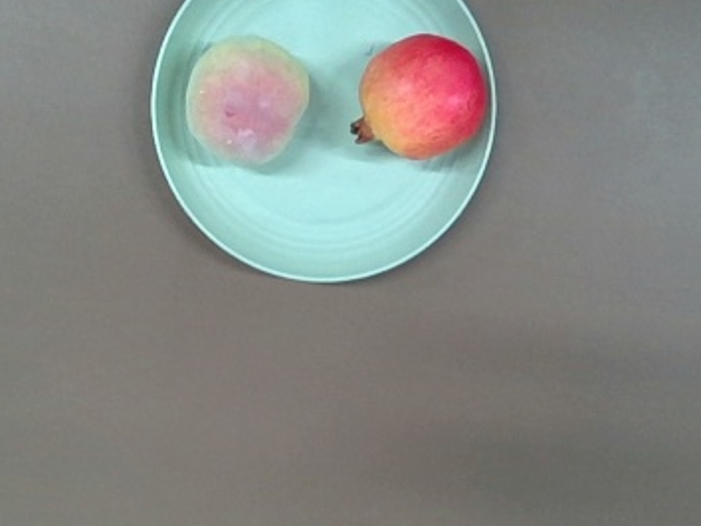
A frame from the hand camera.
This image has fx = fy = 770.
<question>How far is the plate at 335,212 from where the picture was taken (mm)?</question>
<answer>535 millimeters</answer>
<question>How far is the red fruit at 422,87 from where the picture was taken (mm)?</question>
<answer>455 millimeters</answer>
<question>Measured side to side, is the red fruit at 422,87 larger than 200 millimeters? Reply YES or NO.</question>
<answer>NO</answer>
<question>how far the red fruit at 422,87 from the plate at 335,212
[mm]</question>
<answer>115 millimeters</answer>
